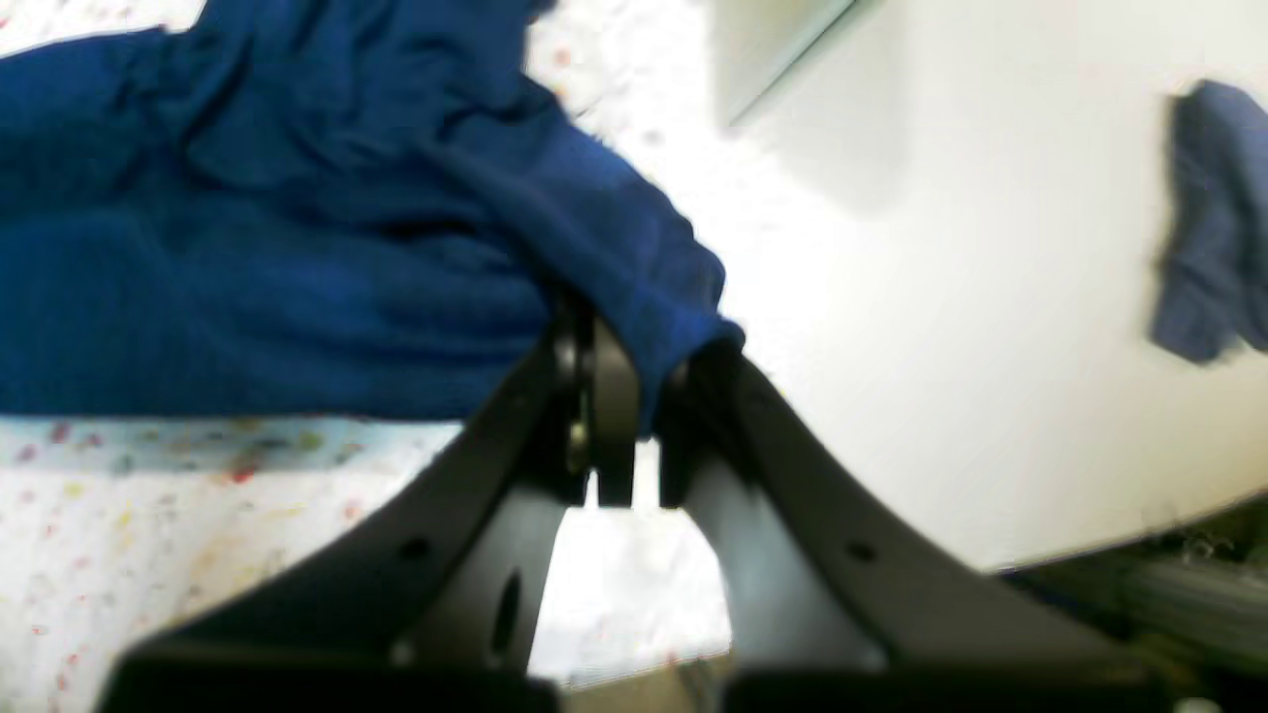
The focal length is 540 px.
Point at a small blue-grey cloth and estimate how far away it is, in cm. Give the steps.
Pixel: (1210, 220)
Edges: (1208, 80), (1208, 362)
Size in pixels = 362 - 80 = 282 px
Actual size ≈ 28.9 cm
Distance from the camera = focal length · actual size / size in pixels = 540 · 28.9 / 282 = 55.3 cm
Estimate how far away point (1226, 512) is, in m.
0.58
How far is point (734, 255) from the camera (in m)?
0.42
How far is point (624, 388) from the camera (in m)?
0.10
